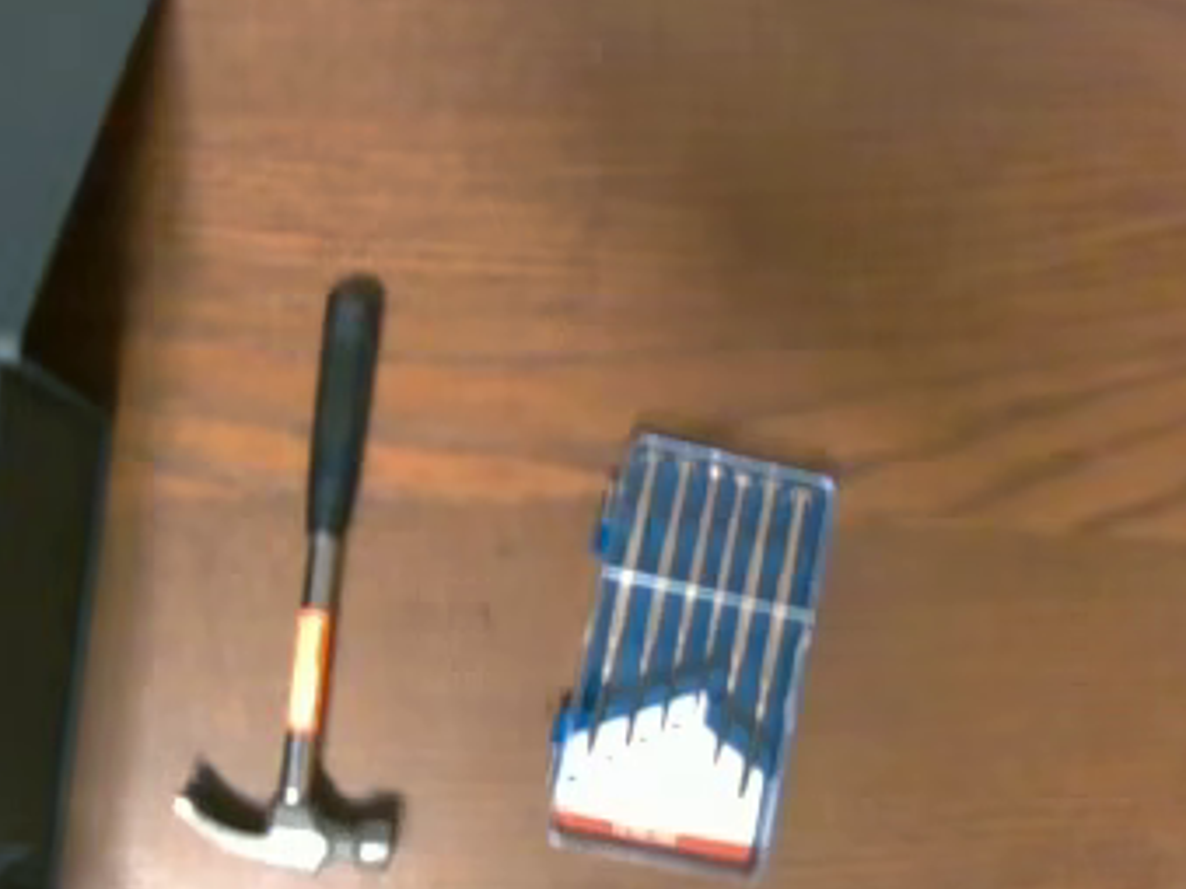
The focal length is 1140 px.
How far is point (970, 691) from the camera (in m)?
0.39
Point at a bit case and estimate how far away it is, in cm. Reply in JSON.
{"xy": [694, 698], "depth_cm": 37.2}
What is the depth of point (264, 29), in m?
0.38
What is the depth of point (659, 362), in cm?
38.6
